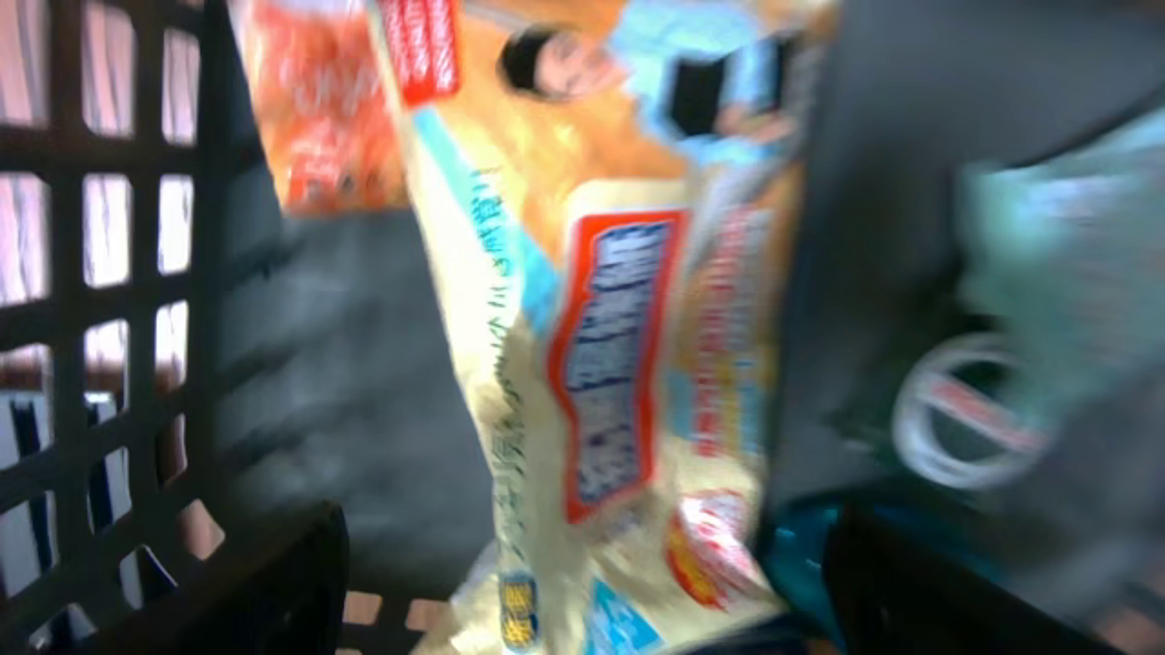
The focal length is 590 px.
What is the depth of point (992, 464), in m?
0.217
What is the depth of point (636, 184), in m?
0.163
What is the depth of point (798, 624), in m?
0.217
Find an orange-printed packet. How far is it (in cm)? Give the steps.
Position in the image: (304, 46)
Endpoints: (255, 117), (380, 87)
Size in the image = sqrt((380 - 255)**2 + (117 - 87)**2) = 129 px
Actual size ~ 3.3 cm
Distance = focal length * actual size / size in the image = 590 * 3.3 / 129 = 15.1 cm
